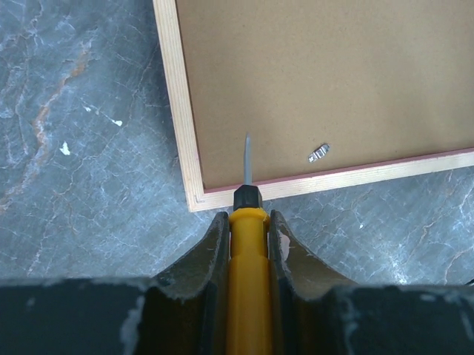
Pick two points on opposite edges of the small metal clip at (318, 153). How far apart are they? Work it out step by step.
Real span ≈ 2.3 cm
Edge pixels: (309, 161), (329, 146)
Span in pixels = √((329 - 309)² + (161 - 146)²) = 25 px
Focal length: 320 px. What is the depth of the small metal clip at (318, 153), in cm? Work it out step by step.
Depth = focal length × real span / span in pixels = 320 × 2.3 / 25 = 29.4 cm
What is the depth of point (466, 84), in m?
0.31
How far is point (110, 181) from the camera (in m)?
0.27
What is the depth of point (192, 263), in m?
0.09
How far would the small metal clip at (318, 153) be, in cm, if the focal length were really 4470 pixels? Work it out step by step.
Depth = focal length × real span / span in pixels = 4470 × 2.3 / 25 = 411.2 cm
